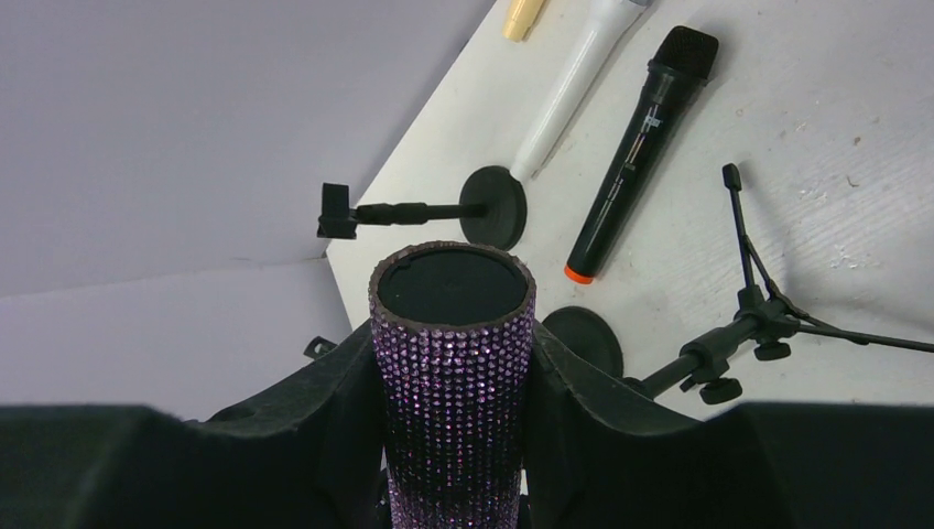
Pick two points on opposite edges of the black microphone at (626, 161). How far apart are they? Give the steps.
Real size ≈ 23.6 cm
Opposite edges: (565, 270), (700, 32)
Size in pixels = √((700 - 565)² + (270 - 32)²) = 274 px
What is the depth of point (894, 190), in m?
0.314
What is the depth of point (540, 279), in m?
0.561
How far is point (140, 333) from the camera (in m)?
0.780
